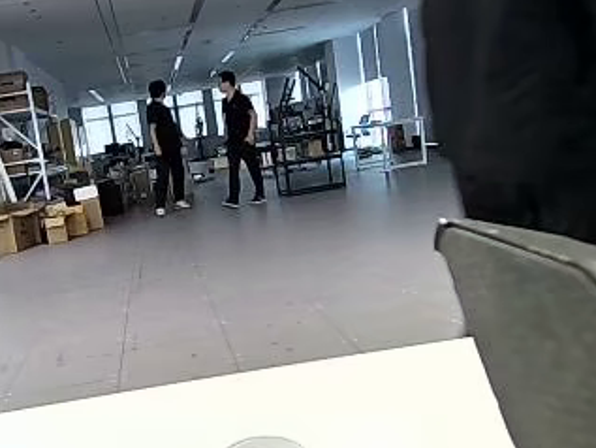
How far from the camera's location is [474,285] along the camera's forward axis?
0.302 ft

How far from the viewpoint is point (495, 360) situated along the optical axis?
0.292 feet

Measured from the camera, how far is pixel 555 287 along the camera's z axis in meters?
0.074

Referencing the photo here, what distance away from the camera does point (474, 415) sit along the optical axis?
47.9 cm

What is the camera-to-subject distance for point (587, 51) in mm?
884

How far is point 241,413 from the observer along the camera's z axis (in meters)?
0.500

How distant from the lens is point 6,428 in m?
0.506

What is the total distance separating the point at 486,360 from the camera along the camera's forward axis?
0.092 metres

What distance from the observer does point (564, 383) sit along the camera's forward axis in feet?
0.243
